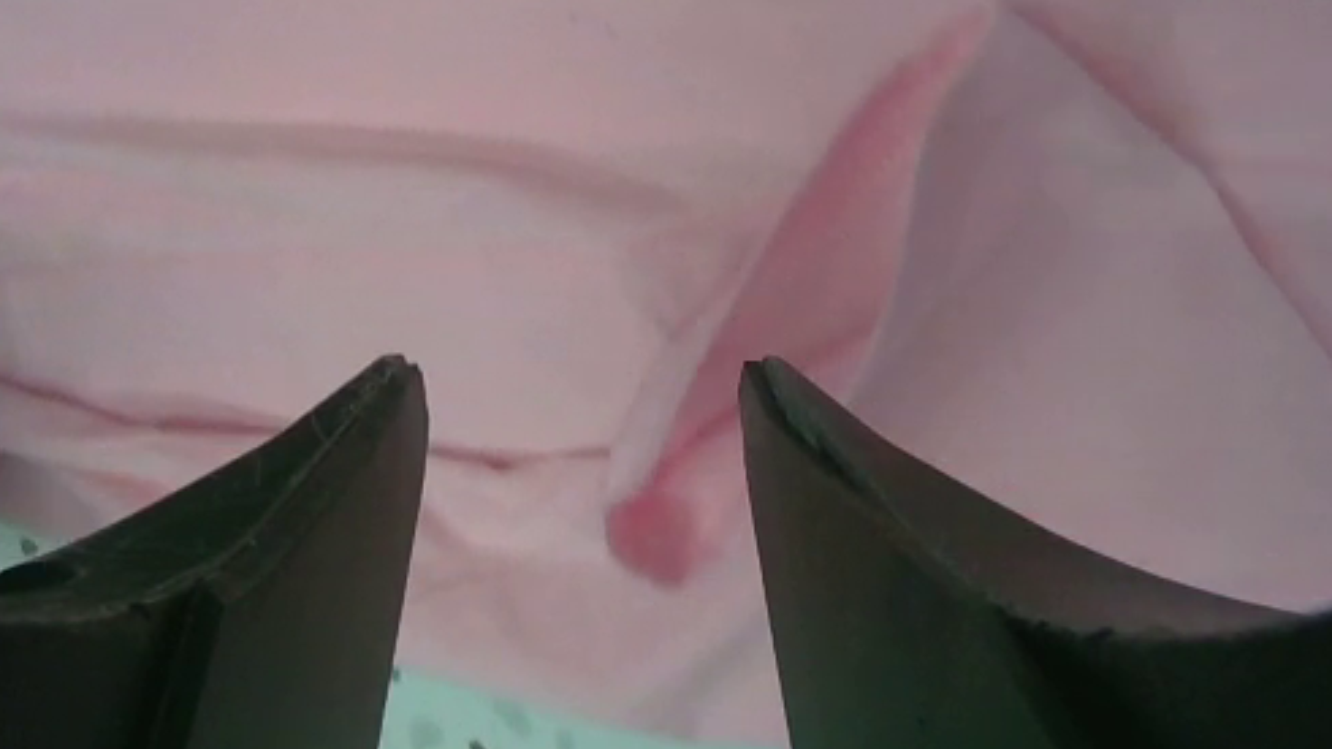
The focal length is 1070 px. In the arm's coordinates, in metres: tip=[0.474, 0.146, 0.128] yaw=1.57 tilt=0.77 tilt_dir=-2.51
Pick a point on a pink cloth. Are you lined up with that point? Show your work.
Pink cloth: pixel (980, 82)
Spot straight below the gripper: (829, 209)
Gap right in the picture ≈ 0.031 m
Gap up in the picture ≈ 0.031 m
Picture right, in the arm's axes = (cos(yaw), sin(yaw)) = (cos(1.57), sin(1.57)) = (0.001, 1.000)
Picture up, in the arm's axes = (-sin(yaw), cos(yaw)) = (-1.000, 0.001)
Move = gap right * picture right + gap up * picture up = 0.031 * (0.001, 1.000) + 0.031 * (-1.000, 0.001) = (-0.031, 0.031) m
Target = tip + move = (0.474, 0.146) + (-0.031, 0.031) = (0.443, 0.177) m
Distance to move = sqrt((-0.031)^2 + 0.031^2) = 0.044 m
Lined up (within 0.02 m)? 0.044 >= 0.02, so no
